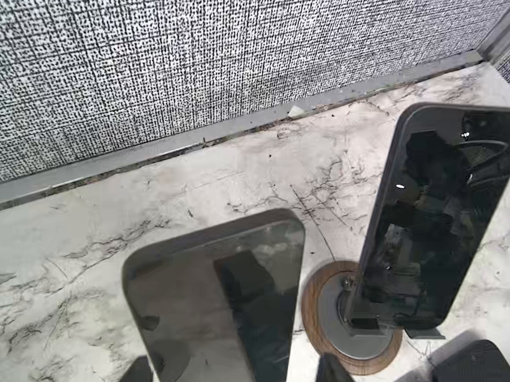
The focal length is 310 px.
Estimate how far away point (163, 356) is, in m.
0.136
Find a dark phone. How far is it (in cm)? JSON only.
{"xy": [456, 146], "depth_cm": 16.8}
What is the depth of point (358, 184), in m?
0.355
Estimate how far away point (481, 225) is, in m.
0.189
